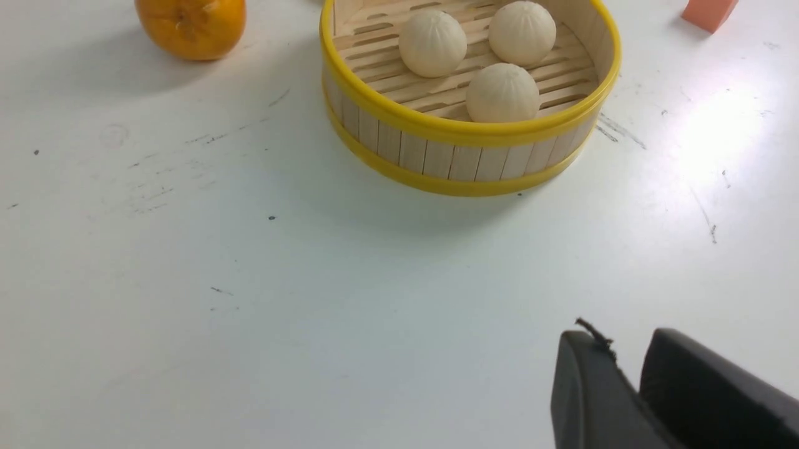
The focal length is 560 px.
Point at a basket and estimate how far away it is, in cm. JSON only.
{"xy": [468, 133], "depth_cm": 35.8}
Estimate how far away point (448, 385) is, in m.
0.329
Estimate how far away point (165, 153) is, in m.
0.414
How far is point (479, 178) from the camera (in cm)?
39.5
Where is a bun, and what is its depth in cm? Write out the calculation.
Position in the image: (501, 92)
Edges: (466, 94), (538, 91)
Apparent size = sqrt((538 - 466)^2 + (94 - 91)^2) = 72 px
True size ≈ 5.0 cm
Depth = focal length * true size / apparent size = 560 * 5.0 / 72 = 38.9 cm
